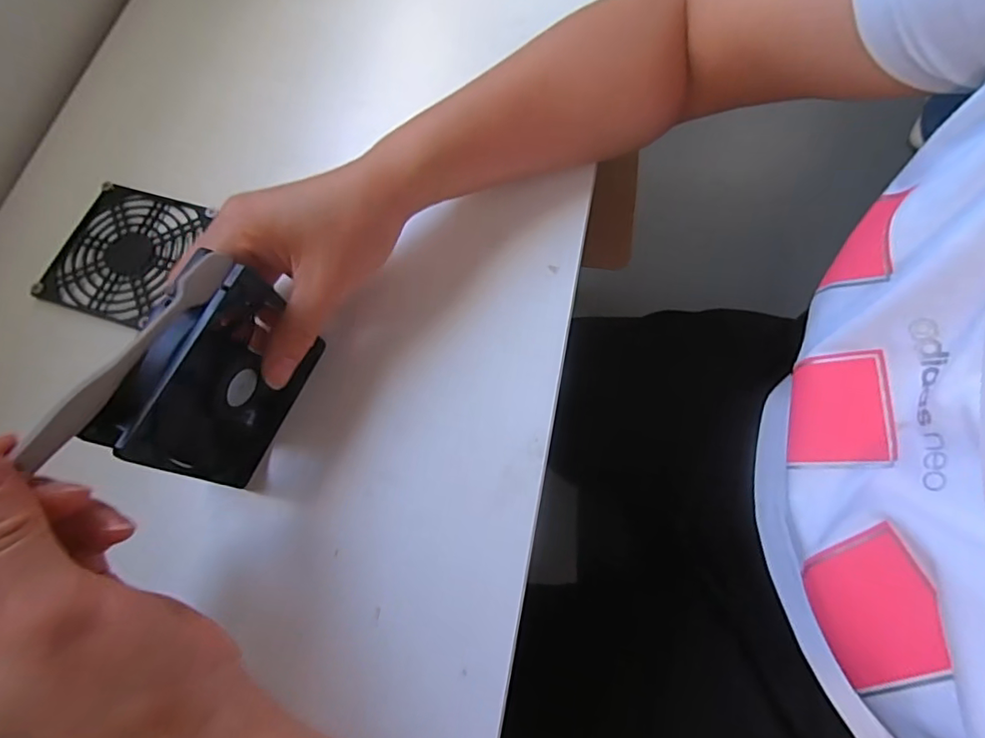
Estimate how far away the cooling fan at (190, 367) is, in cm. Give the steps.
Edges: (270, 284), (126, 462)
Actual span ≈ 10.9 cm
Span in pixels = √((270 − 126)² + (462 − 284)²) = 229 px
Focal length ≈ 520 px
Depth = focal length × actual span / span in pixels = 520 × 10.9 / 229 = 24.8 cm
